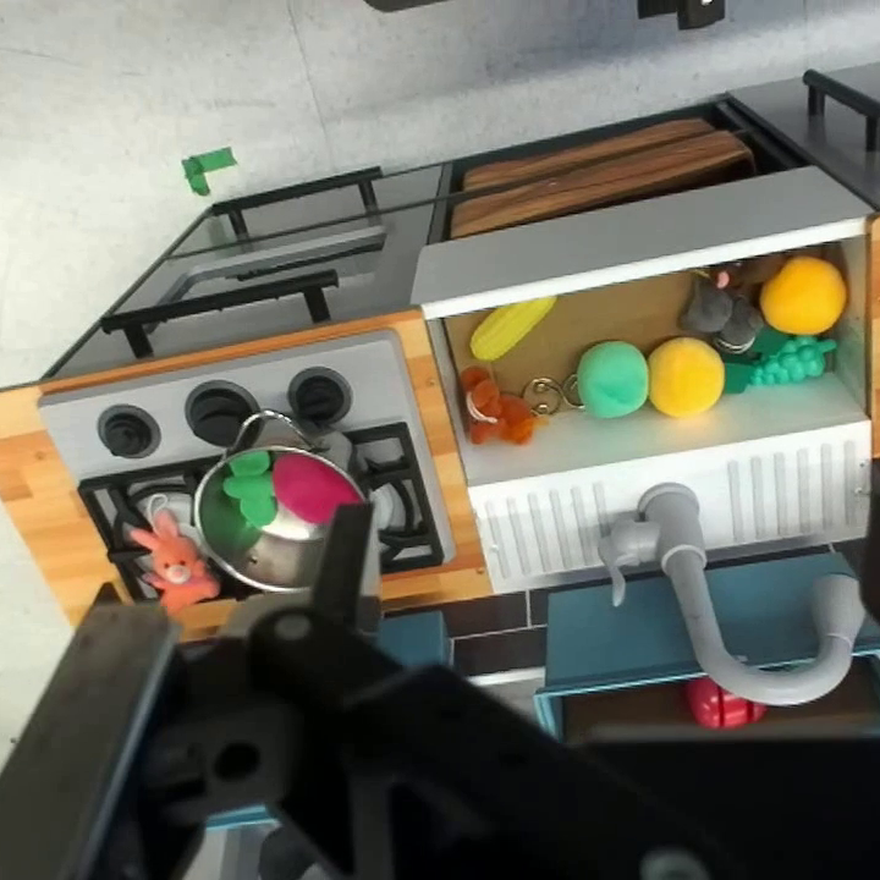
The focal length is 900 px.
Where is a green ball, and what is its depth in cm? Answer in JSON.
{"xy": [612, 368], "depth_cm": 77.6}
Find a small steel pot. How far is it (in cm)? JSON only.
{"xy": [265, 554], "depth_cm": 69.5}
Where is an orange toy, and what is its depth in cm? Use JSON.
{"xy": [499, 417], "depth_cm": 78.5}
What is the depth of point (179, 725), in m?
0.106
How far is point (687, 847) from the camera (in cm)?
7.0
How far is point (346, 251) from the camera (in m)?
0.892
